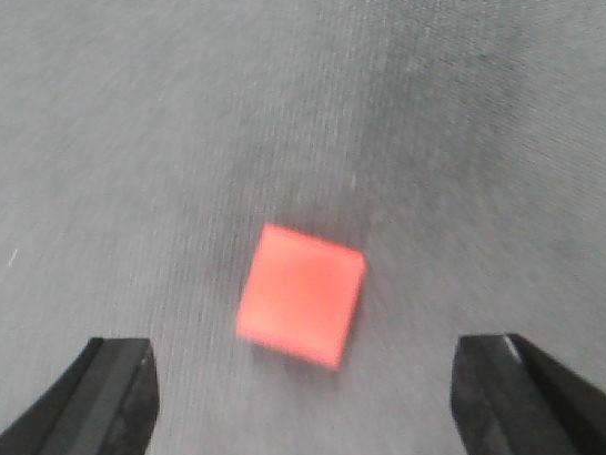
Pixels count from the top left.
From where the picture was taken, the mat at <111, 141> is about 22 centimeters away.
In camera coordinates, the spot at <317, 68> has a depth of 21 centimeters.
Looking through the camera, the spot at <519, 139> is about 21 centimeters away.
